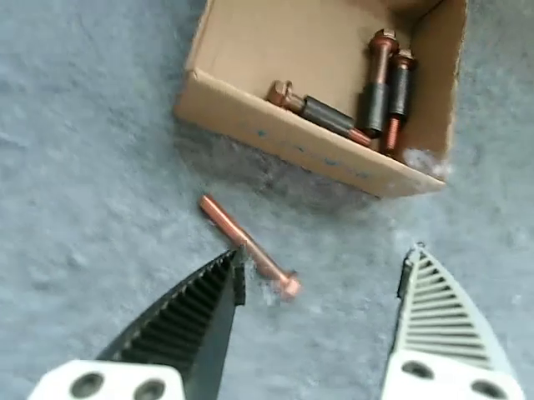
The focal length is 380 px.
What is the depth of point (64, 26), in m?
0.204
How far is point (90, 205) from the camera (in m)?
0.196
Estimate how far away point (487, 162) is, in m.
0.300
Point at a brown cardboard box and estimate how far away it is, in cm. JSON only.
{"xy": [275, 134], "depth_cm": 20.0}
